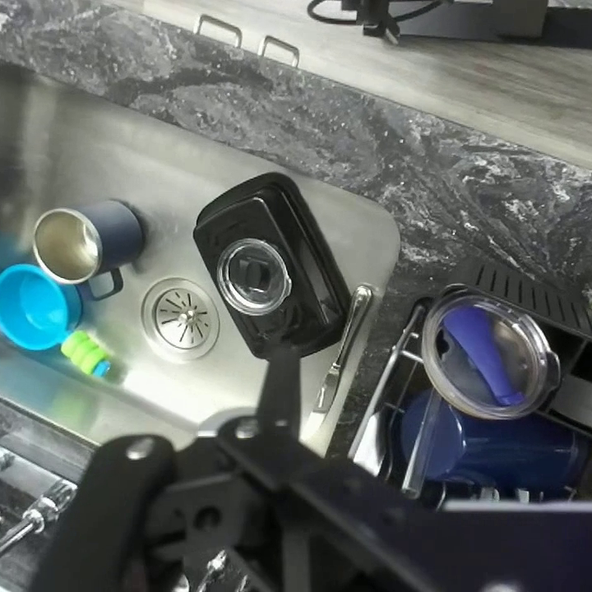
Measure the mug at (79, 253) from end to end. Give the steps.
Actual span ~ 11.3 cm
Edge pixels: (65, 283), (106, 200)
Span in pixels = sqrt((106 - 65)**2 + (283 - 200)**2) = 93 px
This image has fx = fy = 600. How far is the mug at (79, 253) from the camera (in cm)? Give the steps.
Depth = focal length * actual span / span in pixels = 600 * 11.3 / 93 = 72.9 cm
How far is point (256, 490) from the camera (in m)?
0.106
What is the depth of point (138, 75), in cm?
59.1
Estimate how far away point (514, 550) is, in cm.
8.2
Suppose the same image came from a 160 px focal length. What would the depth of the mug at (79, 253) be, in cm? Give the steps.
Depth = focal length * actual span / span in pixels = 160 * 11.3 / 93 = 19.4 cm
